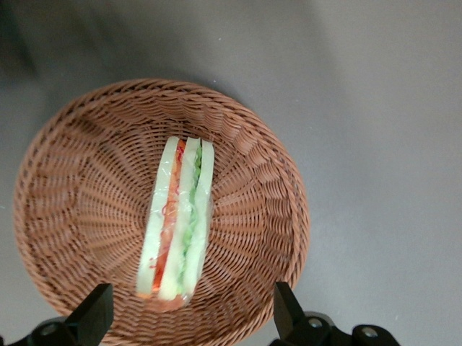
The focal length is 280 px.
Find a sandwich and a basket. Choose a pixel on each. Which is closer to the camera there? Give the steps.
Sandwich: pixel (177, 220), depth ≈ 22.7 cm
Basket: pixel (72, 181), depth ≈ 28.5 cm
Depths: 22.7 < 28.5
Closer: sandwich
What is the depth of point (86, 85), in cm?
29.9
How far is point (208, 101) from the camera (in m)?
0.247
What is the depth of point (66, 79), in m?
0.298
